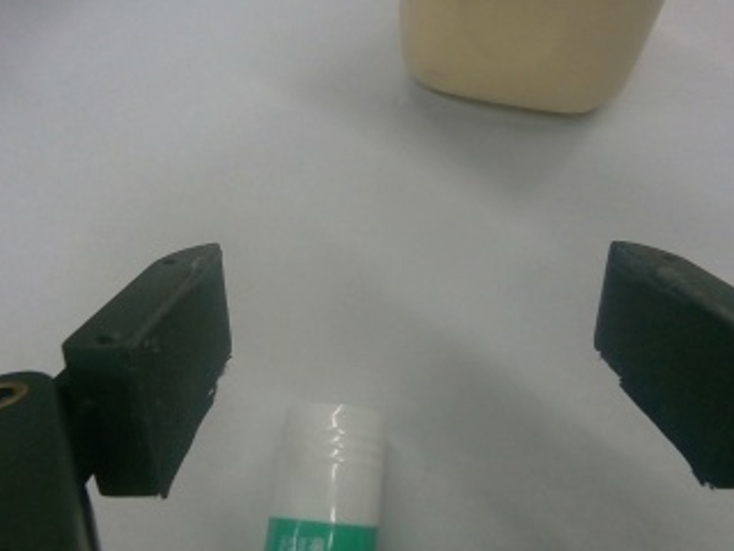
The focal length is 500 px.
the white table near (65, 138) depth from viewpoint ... 20.5cm
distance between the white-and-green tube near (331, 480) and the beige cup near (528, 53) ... 13.6cm
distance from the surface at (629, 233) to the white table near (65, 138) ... 21.7cm
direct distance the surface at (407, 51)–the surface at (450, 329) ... 10.1cm
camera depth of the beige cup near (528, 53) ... 15.5cm
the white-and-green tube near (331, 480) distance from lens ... 11.1cm
